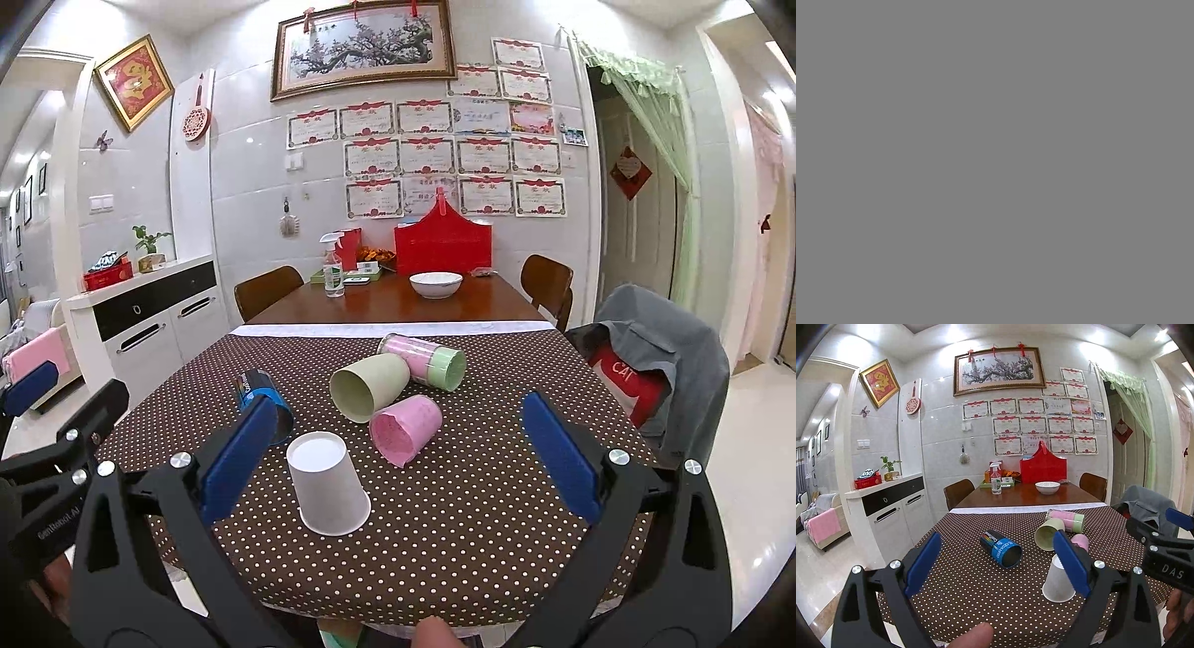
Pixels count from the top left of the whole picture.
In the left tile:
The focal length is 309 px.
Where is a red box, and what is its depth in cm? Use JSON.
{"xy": [444, 249], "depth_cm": 126.1}
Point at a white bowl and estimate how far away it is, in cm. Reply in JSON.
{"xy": [435, 285], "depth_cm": 90.3}
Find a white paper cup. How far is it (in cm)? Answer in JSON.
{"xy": [329, 488], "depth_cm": 21.6}
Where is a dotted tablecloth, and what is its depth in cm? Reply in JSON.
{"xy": [472, 524], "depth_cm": 23.3}
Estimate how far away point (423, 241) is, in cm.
126.2
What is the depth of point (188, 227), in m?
1.507
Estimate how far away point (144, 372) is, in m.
0.989
